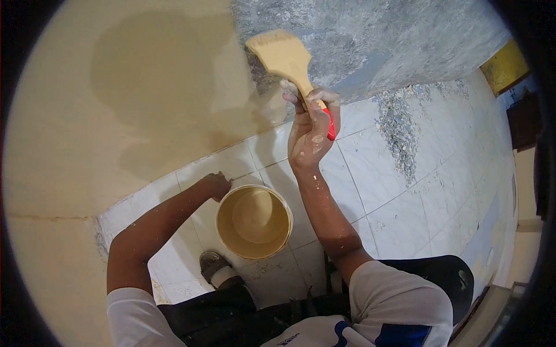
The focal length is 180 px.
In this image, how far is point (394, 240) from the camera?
0.560 m

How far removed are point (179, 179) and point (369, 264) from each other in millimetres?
651

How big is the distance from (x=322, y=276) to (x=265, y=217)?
11.71 inches

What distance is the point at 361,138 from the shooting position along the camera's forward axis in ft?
2.029

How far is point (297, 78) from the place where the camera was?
22.0 centimetres

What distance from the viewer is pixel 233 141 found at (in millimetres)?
605

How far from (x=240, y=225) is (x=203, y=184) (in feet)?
0.656

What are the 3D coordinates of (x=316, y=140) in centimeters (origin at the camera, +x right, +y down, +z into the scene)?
(5.2, -4.5, 22.1)

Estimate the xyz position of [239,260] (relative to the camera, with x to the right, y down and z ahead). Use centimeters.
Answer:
(-12.8, 29.7, 56.0)

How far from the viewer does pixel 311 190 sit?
0.296 metres

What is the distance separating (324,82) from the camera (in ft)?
1.404

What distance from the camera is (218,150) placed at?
612 millimetres

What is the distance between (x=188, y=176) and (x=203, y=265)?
1.097ft

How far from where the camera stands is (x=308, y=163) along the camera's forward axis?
0.251 m

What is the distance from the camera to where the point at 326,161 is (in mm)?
611

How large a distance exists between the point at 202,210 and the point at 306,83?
0.539 metres

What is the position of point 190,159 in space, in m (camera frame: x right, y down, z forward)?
(-0.315, -0.059, 0.604)
